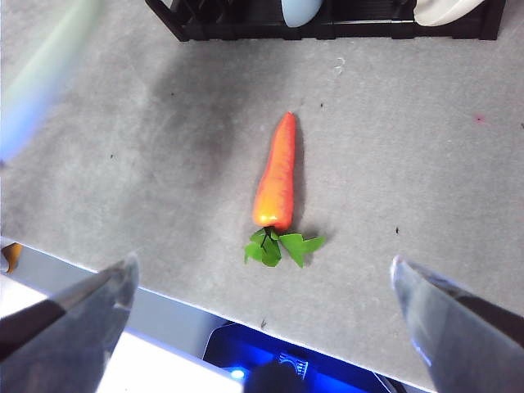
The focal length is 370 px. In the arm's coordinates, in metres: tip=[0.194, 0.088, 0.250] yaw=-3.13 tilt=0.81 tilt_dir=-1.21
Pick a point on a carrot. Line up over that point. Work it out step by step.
Carrot: pixel (277, 175)
Spot straight below the gripper: (352, 313)
Gap right in the picture: about -0.062 m
Gap up in the picture: about 0.135 m
Picture right, in the arm's axes = (cos(yaw), sin(yaw)) = (cos(-3.13), sin(-3.13)) = (-1.000, -0.012)
Picture up, in the arm's axes = (-sin(yaw), cos(yaw)) = (0.012, -1.000)
Move = gap right * picture right + gap up * picture up = -0.062 * (-1.000, -0.012) + 0.135 * (0.012, -1.000) = (0.064, -0.134) m
Goal = tip + move = (0.194, 0.088) + (0.064, -0.134) = (0.258, -0.046) m
Distance to move = sqrt(0.064^2 + (-0.134)^2) = 0.148 m
Lined up already (within 0.02 m)? 0.148 >= 0.02, so no
